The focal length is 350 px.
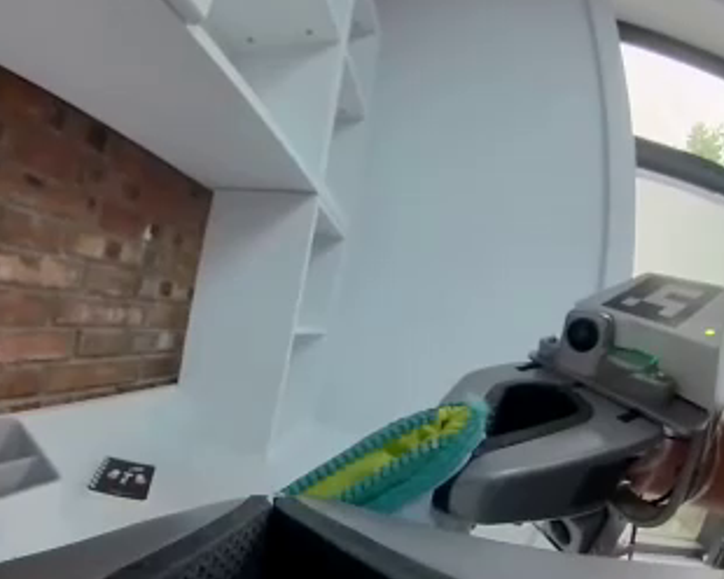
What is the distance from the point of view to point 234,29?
2.010 ft

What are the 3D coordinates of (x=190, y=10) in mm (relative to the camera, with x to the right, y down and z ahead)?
(-121, -230, 225)

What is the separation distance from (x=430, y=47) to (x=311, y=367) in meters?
1.087

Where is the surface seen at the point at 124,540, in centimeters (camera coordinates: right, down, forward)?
(-5.1, 5.8, 5.7)

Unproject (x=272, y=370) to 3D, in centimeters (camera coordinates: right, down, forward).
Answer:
(-16.0, 14.7, 61.8)

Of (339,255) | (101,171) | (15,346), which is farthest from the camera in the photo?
(339,255)

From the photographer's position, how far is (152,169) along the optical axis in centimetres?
60.0

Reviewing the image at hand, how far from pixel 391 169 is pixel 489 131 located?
1.067ft

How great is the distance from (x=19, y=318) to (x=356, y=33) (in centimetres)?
111.8

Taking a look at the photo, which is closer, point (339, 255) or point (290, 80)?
point (290, 80)

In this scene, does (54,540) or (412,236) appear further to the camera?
(412,236)

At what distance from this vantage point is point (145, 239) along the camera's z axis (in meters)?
0.612

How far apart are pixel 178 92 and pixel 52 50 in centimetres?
14.5

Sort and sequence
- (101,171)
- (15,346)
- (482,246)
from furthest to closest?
(482,246), (101,171), (15,346)

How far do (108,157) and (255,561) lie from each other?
64.4cm

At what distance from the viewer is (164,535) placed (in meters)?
0.063

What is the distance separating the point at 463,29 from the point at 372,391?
121.8 cm

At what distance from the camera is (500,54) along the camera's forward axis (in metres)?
1.091

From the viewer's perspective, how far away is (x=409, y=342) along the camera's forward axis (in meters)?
0.988

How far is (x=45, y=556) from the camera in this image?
0.041 m

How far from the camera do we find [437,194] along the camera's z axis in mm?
1033

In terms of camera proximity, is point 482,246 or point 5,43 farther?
point 482,246

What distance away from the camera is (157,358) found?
2.274 feet
